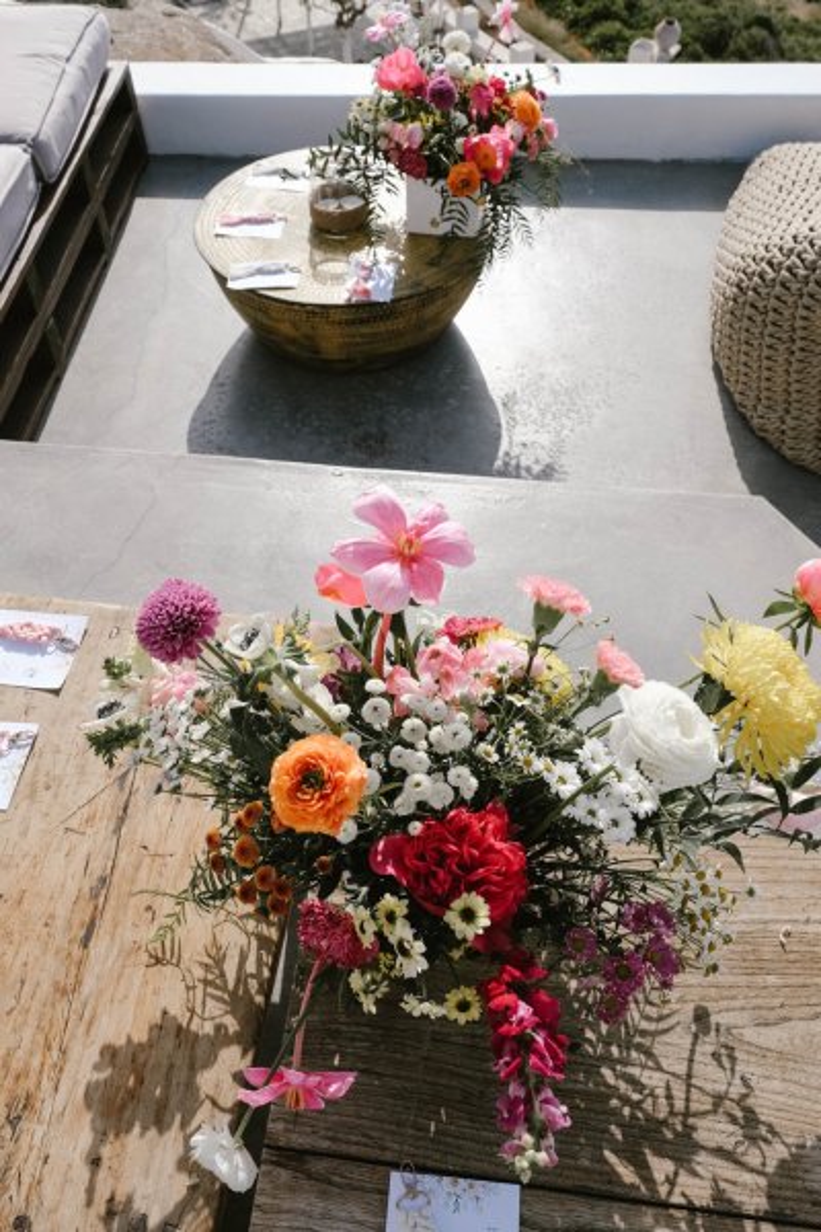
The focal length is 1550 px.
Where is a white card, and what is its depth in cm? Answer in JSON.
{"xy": [450, 1204], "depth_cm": 114.5}
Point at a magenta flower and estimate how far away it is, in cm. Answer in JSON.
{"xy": [403, 551], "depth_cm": 102.3}
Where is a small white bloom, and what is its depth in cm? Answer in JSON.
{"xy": [663, 736], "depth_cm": 98.2}
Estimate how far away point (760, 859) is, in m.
1.331
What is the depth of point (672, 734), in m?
0.982
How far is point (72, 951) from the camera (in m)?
1.295
